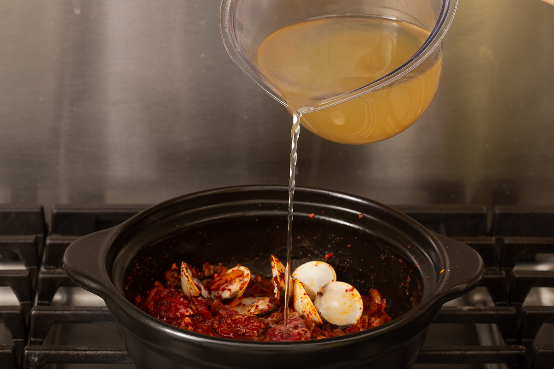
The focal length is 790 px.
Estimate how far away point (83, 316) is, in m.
0.564
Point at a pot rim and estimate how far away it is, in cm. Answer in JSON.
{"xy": [183, 334], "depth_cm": 44.4}
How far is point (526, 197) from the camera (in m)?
0.707
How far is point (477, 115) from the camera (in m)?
0.677
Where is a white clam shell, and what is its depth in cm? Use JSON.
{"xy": [340, 304], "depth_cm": 58.6}
